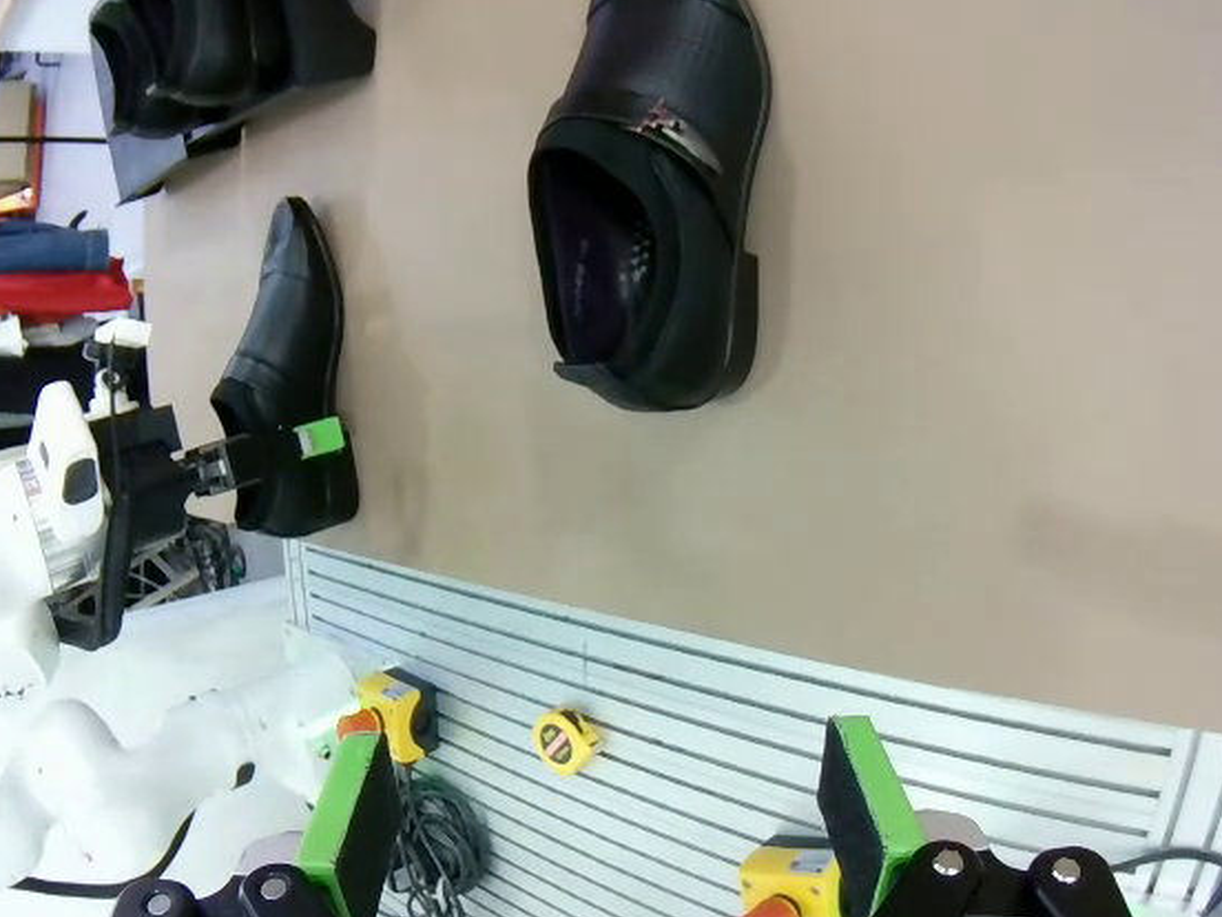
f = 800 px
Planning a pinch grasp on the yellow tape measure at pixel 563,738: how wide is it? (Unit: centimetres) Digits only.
5.9
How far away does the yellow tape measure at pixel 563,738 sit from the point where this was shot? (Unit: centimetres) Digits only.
70.2
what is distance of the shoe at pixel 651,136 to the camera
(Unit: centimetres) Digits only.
31.2
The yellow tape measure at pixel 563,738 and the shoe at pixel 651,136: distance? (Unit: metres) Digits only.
0.534
